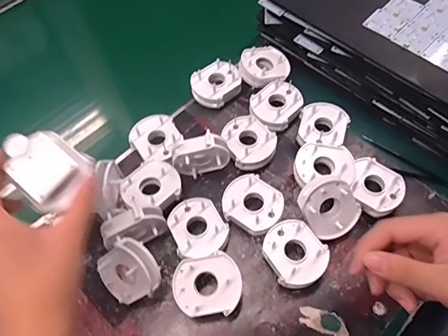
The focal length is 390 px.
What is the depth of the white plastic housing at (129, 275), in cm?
41.4
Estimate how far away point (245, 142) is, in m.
0.49
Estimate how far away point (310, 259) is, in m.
0.41
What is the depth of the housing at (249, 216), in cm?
45.9
